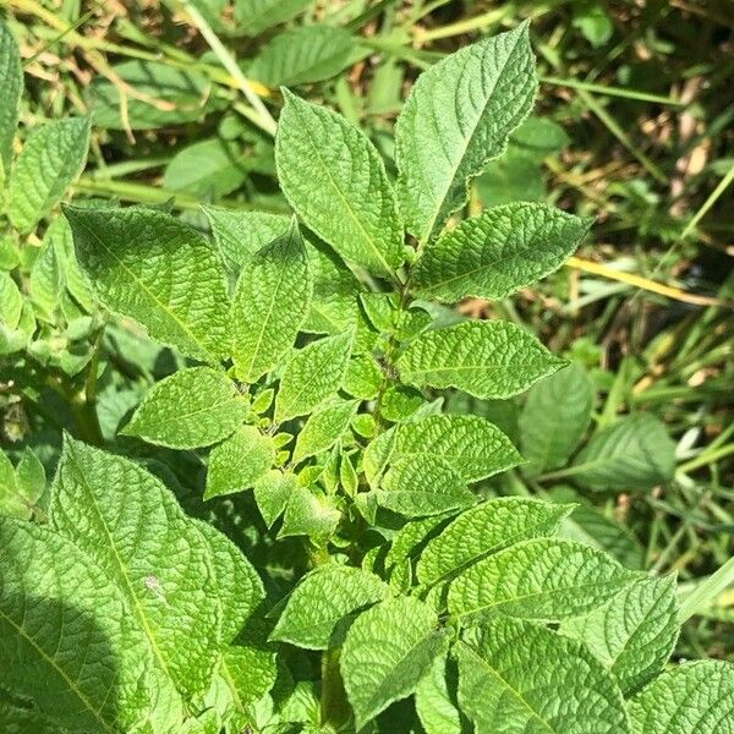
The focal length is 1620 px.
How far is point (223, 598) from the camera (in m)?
0.419
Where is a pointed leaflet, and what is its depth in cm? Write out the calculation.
Location: (144, 557)
Edge pixels: (69, 439), (213, 672)
Apparent size = √((213 − 69)² + (672 − 439)²) = 274 px
True size ≈ 6.8 cm
Distance from the camera = focal length × true size ÷ apparent size = 1620 × 6.8 ÷ 274 = 40.2 cm
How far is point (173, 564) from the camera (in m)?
0.403
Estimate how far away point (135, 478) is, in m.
0.402
